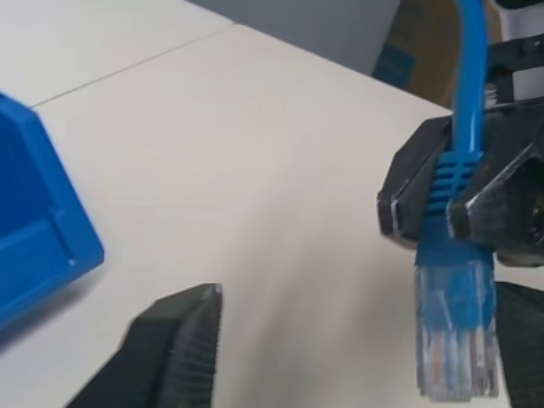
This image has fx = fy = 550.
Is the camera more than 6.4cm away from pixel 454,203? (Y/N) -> Y
